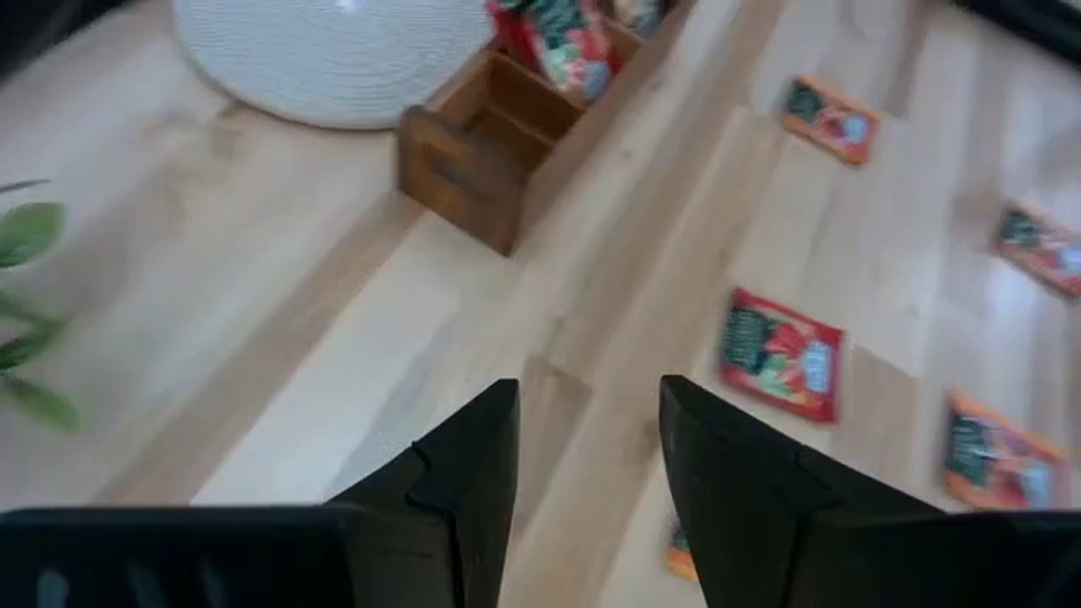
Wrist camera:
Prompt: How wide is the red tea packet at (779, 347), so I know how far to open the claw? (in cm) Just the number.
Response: 7.1

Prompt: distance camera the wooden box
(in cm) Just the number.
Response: 27.4

